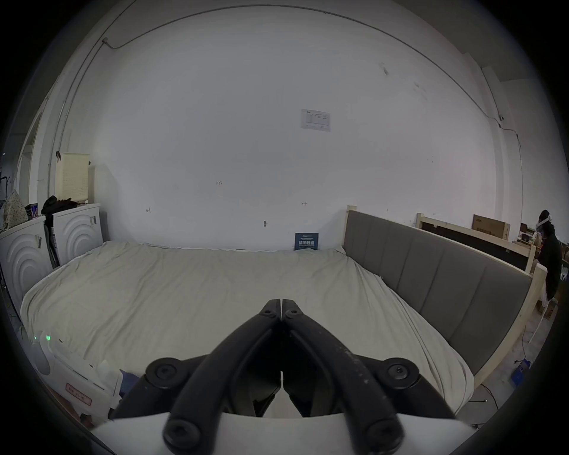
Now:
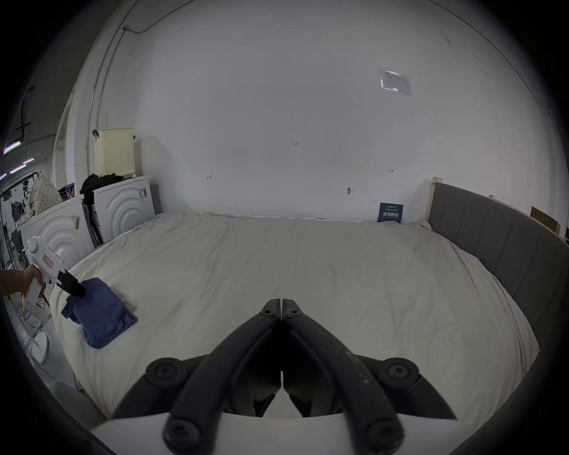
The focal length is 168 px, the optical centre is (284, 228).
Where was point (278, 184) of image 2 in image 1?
[204, 219]
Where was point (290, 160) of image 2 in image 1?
[214, 198]
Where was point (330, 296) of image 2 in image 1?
[217, 312]
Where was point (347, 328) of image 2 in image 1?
[222, 335]
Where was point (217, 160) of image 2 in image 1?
[155, 196]
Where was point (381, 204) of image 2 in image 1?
[297, 234]
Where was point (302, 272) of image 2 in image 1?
[203, 294]
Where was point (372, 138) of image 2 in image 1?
[286, 176]
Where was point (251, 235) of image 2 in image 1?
[175, 264]
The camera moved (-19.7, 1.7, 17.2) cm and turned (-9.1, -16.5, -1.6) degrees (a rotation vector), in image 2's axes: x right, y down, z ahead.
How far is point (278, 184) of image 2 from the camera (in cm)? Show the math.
Match in image 1: (204, 219)
Lens distortion: too large to triangulate
Depth by eye ≈ 106.3 cm
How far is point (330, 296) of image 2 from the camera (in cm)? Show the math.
Match in image 1: (217, 312)
Lens distortion: too large to triangulate
Depth by eye ≈ 40.4 cm
